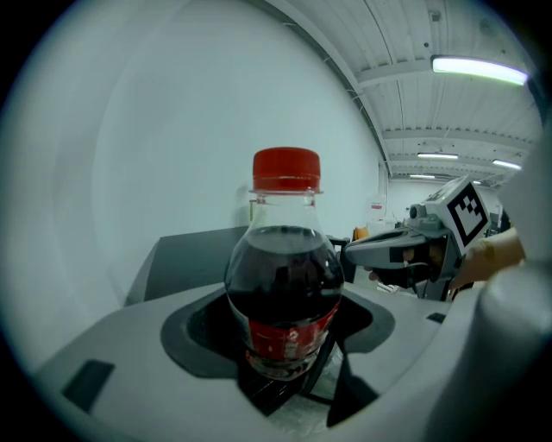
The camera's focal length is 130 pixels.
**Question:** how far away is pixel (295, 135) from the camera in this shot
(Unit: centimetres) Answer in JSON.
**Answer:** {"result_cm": 64.9}

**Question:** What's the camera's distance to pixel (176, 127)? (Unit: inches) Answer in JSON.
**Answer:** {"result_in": 11.6}

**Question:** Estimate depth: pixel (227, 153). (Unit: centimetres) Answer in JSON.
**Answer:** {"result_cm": 43.0}

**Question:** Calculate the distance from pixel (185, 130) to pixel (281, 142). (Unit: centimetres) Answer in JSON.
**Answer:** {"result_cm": 43.0}

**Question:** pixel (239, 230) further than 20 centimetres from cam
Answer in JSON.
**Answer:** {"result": true}

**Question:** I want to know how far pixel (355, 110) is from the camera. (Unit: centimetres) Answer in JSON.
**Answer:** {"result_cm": 139.9}

